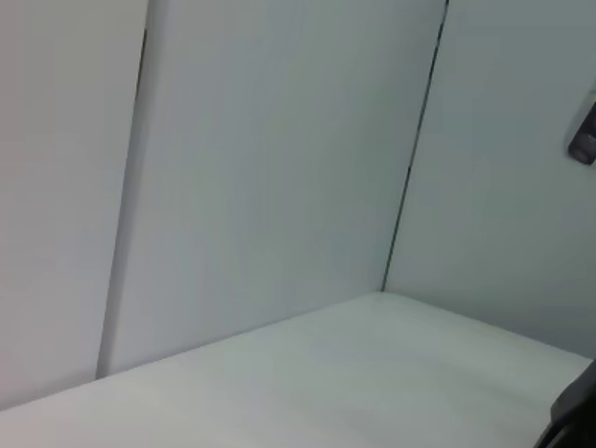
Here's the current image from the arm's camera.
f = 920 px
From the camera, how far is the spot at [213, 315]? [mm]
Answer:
I'd say 685 millimeters.
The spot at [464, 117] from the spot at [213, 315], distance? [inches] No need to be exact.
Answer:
My estimate is 13 inches.
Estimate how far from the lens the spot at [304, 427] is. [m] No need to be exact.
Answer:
0.58 meters or so.
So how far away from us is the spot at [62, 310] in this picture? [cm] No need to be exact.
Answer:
Maybe 55 centimeters.
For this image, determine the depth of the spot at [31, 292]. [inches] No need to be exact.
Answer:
Around 21 inches.
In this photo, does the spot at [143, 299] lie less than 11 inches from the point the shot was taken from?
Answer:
No
